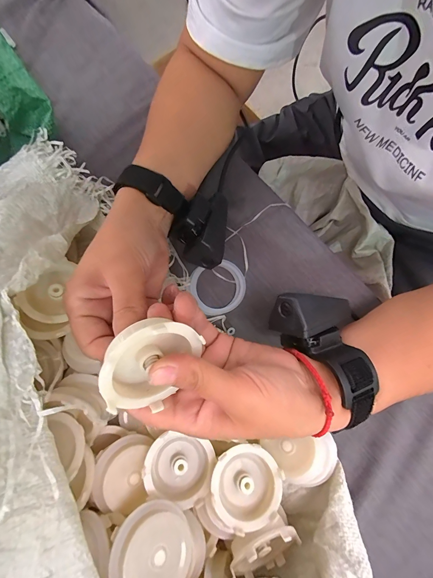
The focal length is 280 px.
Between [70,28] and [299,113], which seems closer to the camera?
[70,28]

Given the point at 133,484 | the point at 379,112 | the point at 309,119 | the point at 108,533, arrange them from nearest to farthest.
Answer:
the point at 108,533, the point at 133,484, the point at 379,112, the point at 309,119

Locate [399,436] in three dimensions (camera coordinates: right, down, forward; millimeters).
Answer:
(175, 141, 266)

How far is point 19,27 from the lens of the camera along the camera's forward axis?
1.214 feet

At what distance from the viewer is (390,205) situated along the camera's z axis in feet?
1.318

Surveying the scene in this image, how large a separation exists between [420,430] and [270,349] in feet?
0.626

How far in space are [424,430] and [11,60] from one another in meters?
0.503

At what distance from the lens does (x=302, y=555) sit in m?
0.243

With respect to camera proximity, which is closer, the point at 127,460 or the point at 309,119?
the point at 127,460

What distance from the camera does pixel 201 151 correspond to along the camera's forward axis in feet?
0.921

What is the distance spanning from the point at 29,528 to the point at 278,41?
0.409 m

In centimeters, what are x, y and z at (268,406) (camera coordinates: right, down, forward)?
(2.9, 6.6, 15.5)

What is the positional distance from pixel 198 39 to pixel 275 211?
0.564 feet

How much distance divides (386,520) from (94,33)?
0.650 meters

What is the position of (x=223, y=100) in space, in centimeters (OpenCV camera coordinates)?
(0.8, -19.6, 28.9)

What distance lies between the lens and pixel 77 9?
1.240 feet

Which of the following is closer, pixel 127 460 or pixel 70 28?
pixel 127 460

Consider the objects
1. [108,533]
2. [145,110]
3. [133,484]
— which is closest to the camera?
[108,533]

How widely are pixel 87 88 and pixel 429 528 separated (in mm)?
606

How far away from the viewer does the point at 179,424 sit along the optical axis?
16.4 cm

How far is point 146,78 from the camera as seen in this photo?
356 millimetres

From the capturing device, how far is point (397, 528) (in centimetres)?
25.6

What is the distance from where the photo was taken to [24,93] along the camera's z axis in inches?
10.11
